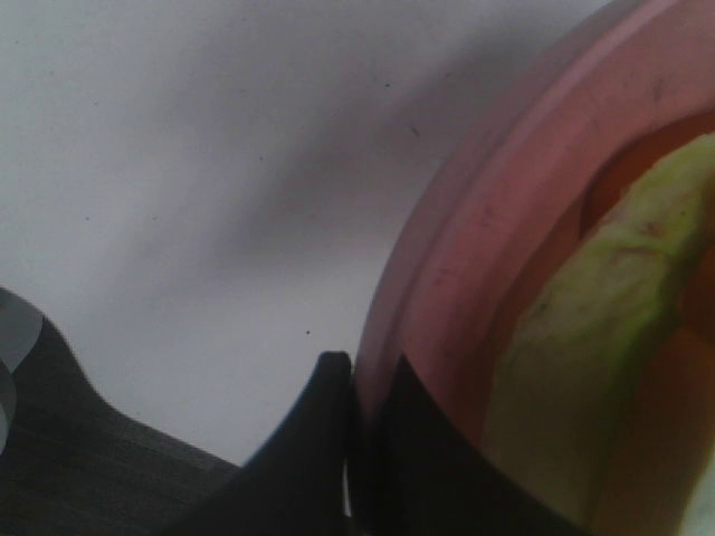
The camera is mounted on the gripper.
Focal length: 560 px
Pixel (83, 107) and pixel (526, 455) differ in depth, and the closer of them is pixel (526, 455).
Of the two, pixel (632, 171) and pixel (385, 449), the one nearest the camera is pixel (385, 449).
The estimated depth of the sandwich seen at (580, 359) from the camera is five inches.
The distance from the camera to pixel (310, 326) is ten inches.
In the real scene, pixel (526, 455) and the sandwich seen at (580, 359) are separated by one inch, point to point.
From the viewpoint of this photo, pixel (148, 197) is eight inches away.
